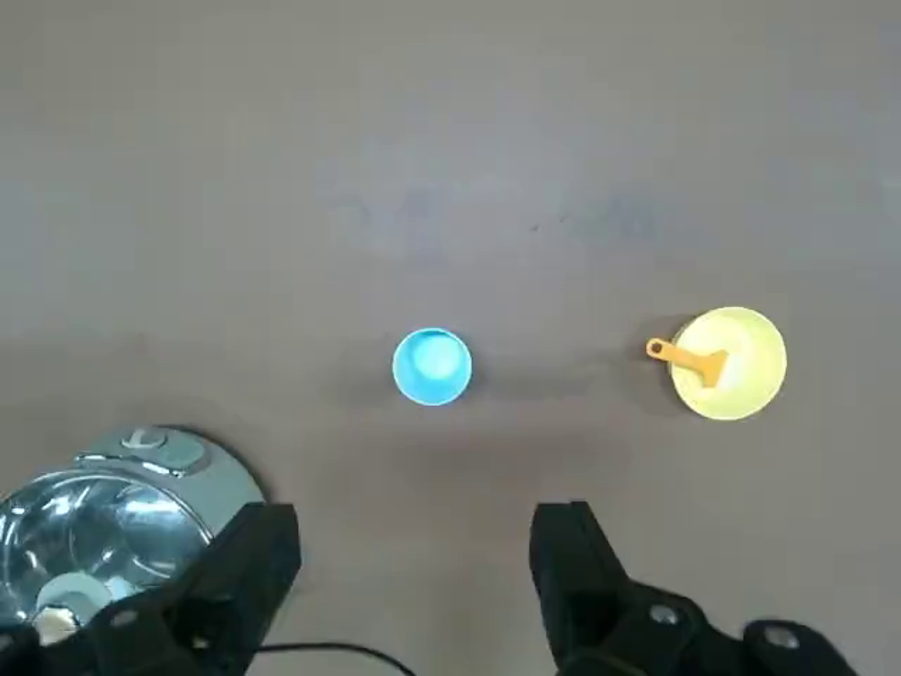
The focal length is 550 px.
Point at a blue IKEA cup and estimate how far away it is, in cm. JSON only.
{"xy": [430, 366], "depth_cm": 60.3}
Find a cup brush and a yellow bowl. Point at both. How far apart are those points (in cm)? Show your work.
Cup brush: at (687, 355), depth ~ 56.2 cm
Yellow bowl: at (753, 382), depth ~ 58.6 cm
Gap in the image plane ~ 8.8 cm
Depth gap = 58.6 - 56.2 = 2.4 cm
Total distance = sqrt(gap in the image plane**2 + depth gap**2) = sqrt(8.8**2 + 2.4**2) = 9.1 cm
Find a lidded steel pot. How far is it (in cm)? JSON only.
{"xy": [114, 521], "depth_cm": 57.1}
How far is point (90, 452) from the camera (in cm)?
53.2
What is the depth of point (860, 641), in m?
0.65
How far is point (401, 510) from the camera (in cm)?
63.6
